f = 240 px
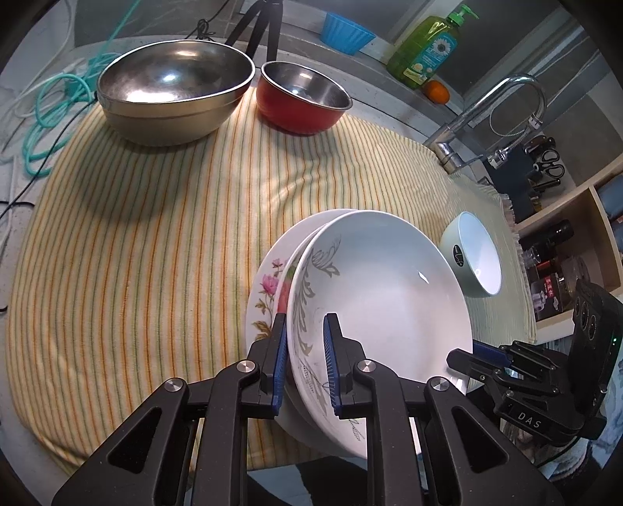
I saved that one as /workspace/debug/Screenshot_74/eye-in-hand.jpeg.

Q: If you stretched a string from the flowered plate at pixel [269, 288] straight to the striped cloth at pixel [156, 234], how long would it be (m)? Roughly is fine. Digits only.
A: 0.10
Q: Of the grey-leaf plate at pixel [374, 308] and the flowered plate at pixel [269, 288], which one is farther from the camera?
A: grey-leaf plate
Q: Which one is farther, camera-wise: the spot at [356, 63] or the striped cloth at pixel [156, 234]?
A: spot at [356, 63]
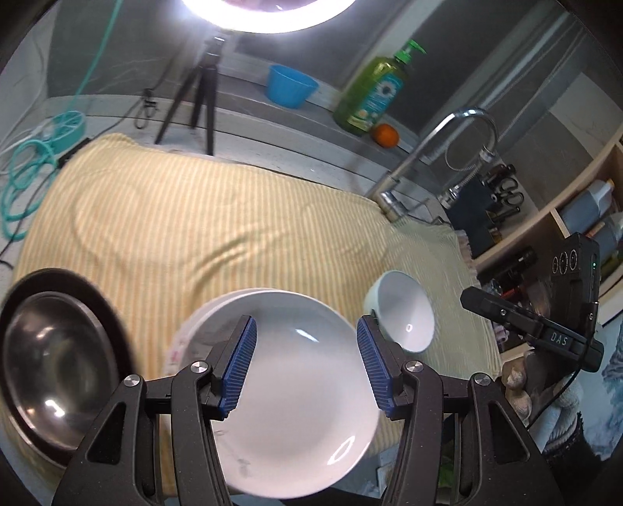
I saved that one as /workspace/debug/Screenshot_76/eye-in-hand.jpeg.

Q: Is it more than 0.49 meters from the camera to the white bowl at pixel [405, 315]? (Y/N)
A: N
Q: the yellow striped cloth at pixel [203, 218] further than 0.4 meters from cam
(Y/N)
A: N
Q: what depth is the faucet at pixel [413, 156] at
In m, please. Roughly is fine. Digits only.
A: 0.39
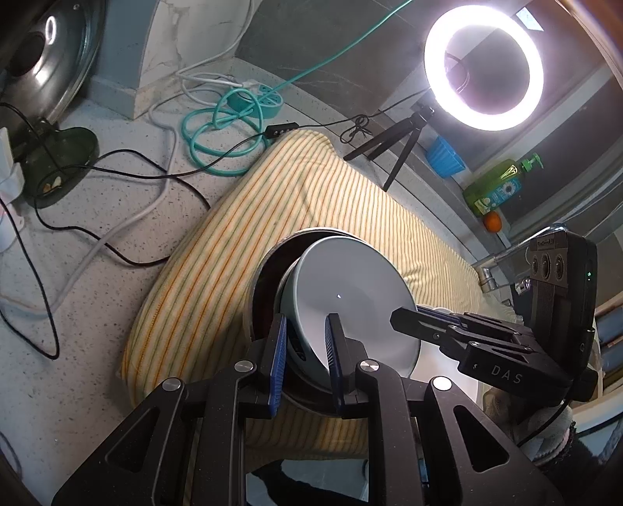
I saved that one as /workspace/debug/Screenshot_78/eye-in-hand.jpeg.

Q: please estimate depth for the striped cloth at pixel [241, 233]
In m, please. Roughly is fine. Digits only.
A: 0.23
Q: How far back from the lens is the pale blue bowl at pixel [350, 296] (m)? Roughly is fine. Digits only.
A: 0.18
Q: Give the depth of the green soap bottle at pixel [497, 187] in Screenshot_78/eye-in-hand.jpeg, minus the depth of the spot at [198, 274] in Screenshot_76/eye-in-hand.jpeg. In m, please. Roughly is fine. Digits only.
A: 0.25
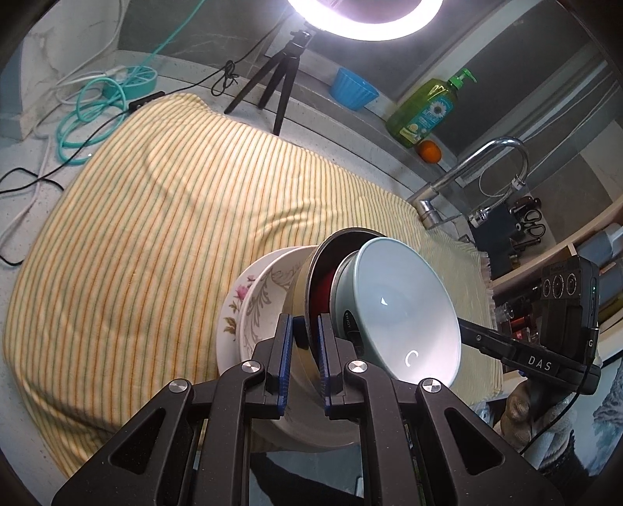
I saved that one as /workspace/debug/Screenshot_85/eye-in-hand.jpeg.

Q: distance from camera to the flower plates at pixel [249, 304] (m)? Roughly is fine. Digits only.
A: 0.16
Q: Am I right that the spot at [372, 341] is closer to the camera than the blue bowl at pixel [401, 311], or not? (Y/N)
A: Y
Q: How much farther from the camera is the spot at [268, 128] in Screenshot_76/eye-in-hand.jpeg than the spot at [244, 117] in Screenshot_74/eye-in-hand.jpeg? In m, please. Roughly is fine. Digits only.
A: 0.21
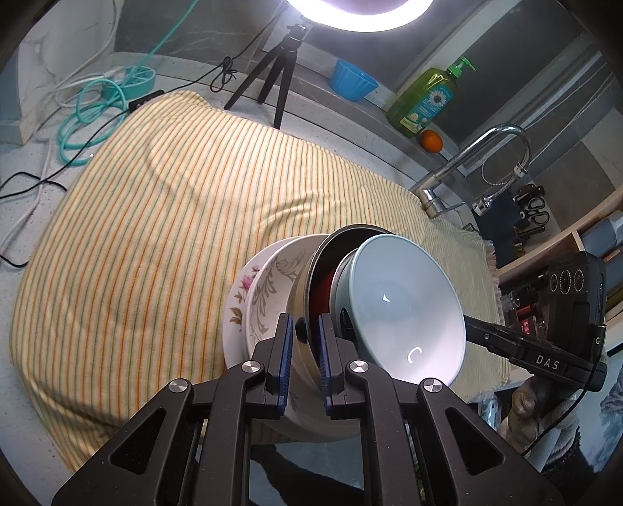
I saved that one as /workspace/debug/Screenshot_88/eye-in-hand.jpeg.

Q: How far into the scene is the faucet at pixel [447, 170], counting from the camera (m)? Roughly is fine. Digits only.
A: 0.41
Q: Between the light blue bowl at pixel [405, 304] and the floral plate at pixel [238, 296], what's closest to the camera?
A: light blue bowl
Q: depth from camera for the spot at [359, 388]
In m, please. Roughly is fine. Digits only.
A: 0.07
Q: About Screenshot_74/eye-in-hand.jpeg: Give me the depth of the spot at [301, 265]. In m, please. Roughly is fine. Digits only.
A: 0.13
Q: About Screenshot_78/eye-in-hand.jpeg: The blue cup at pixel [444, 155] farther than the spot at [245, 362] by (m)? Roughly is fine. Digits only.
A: 0.39
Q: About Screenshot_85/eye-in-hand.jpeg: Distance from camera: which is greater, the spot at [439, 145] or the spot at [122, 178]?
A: spot at [439, 145]
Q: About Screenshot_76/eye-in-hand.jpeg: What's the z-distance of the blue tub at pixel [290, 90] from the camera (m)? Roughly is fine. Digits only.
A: 0.38
